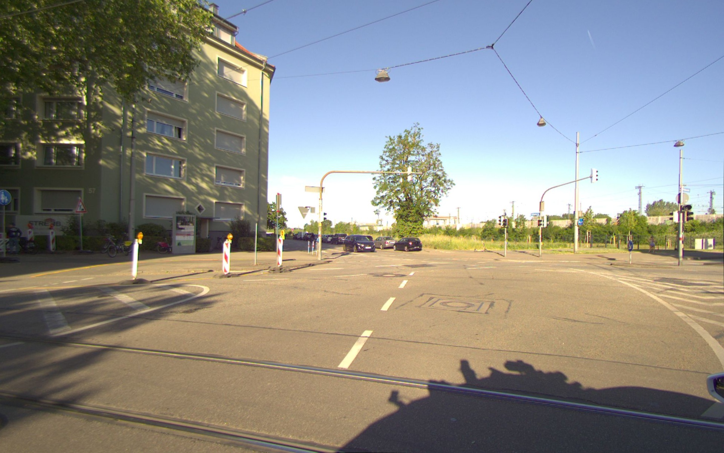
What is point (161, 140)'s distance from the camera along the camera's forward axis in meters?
27.1

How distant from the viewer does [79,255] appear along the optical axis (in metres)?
17.4

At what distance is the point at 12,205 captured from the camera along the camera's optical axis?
24137 millimetres

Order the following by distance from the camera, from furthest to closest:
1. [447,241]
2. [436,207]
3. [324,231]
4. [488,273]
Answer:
[324,231], [436,207], [447,241], [488,273]

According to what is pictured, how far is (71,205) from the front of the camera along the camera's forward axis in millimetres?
19466

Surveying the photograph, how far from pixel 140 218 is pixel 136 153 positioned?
4.28 meters

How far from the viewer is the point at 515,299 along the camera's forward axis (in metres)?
8.05

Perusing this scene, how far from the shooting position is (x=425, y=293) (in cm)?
870

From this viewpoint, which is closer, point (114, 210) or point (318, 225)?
point (318, 225)

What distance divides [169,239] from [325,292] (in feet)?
57.0

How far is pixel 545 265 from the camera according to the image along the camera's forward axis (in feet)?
49.6

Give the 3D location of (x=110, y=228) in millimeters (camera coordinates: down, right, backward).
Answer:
(-64, -15282, -22306)

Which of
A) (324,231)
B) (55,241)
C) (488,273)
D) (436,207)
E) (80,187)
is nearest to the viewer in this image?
(488,273)

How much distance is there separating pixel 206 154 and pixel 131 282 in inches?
884

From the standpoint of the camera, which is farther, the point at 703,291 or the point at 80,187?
the point at 80,187

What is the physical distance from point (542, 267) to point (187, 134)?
2662 centimetres

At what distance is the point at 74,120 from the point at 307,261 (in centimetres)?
1875

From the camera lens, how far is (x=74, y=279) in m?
10.7

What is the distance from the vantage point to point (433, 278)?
427 inches

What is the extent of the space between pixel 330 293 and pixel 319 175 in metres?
15.0

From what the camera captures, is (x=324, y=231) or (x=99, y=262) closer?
(x=99, y=262)

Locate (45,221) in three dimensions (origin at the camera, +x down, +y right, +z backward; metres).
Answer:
(-0.48, -19.70, -22.90)

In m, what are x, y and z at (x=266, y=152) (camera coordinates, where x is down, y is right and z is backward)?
(-7.03, -9.42, -35.52)
